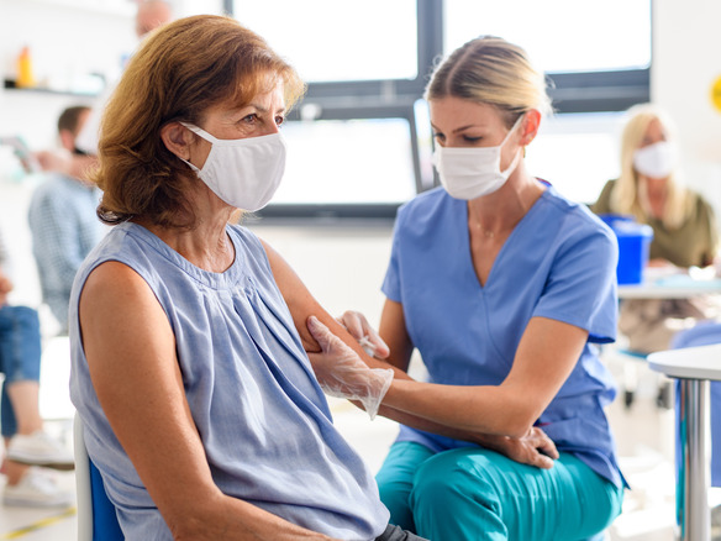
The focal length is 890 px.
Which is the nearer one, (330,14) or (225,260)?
(225,260)

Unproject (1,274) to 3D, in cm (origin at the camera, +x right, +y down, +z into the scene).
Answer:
(-133, 2, 337)

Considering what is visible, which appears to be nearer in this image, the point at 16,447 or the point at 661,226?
the point at 16,447

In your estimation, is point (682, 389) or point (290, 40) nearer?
point (682, 389)

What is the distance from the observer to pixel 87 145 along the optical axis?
3519 millimetres

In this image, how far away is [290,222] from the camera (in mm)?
5331

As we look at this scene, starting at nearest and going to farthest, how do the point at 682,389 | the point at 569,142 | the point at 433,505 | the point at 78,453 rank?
the point at 78,453, the point at 433,505, the point at 682,389, the point at 569,142

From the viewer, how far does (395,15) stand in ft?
16.9

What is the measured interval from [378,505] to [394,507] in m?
0.22

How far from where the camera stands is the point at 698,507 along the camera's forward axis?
1671 mm

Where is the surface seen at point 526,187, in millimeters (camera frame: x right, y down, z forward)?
(323, -162, 1729)

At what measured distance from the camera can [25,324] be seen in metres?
3.27

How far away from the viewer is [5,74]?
4.27m

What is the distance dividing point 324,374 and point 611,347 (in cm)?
250

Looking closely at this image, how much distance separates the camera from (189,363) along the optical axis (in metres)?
1.09

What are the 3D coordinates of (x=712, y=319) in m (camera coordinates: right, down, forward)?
(1.45, 0.20, 3.62)

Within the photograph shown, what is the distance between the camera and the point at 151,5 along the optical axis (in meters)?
3.71

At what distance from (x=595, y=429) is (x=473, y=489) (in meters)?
0.33

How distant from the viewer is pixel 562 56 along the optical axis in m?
4.78

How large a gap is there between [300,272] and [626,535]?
2.79m

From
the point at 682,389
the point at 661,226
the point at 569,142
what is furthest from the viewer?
the point at 569,142

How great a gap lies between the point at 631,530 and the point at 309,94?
3.45 metres

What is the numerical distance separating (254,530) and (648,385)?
12.0 feet
